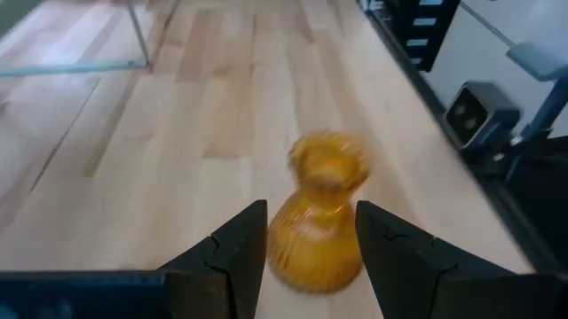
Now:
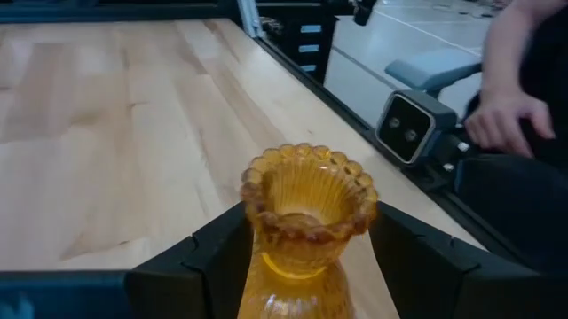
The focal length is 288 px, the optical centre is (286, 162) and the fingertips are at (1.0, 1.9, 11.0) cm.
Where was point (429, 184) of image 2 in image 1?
[481, 170]
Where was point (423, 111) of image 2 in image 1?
[483, 104]
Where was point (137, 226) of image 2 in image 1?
[245, 148]
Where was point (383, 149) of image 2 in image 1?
[448, 132]
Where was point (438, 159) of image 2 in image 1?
[491, 148]
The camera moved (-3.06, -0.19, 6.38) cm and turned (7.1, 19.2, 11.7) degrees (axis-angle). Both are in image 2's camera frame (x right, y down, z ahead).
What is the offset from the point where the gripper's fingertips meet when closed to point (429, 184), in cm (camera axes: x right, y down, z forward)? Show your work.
Match in image 1: (481, 170)
Lens distortion: small
With the camera's turn undone = (481, 170) rotated by (-7.1, -19.2, -11.7) degrees = (365, 177)
Disparity in x = 365 - 429 = -64 px
Pixels from centre = 365 - 286 = 79 px
Depth = (focal length · move right - pixels from centre · move ahead) / disparity = (288 · (-3.06) - 79 · 6.38) / (-64) = (-881.28 - 504.02) / (-64) = -1385.3 / (-64) = 21.6 cm
Right of the camera ≈ 10.9 cm
Down from the camera ≈ 1.7 cm
From the fingertips = (right, down, depth) - fingertips = (10.9, 1.7, 21.6) - (1.0, 1.9, 11.0) = (9.9, -0.2, 10.6) cm
Between the fingers? no
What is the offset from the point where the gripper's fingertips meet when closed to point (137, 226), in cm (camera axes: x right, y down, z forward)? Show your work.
Match in image 1: (245, 148)
Lens distortion: small
With the camera's turn undone = (245, 148) rotated by (-7.1, -19.2, -11.7) degrees = (139, 205)
Disparity in y = 205 - 226 = -21 px
Pixels from centre = 205 - 162 = 43 px
Depth = (focal length · move down - pixels from centre · move ahead) / disparity = (288 · (-0.19) - 43 · 6.38) / (-21) = (-54.72 - 274.34) / (-21) = -329.06 / (-21) = 15.7 cm
Right of the camera = (x - centre x) · depth / focal length = (137 - 286) · 15.7 / 288 = -8.1 cm
Down from the camera = (y - centre y) · depth / focal length = (226 - 162) · 15.7 / 288 = 3.5 cm
From the fingertips = (right, down, depth) - fingertips = (-8.1, 3.5, 15.7) - (1.0, 1.9, 11.0) = (-9.1, 1.6, 4.7) cm
Between the fingers? no
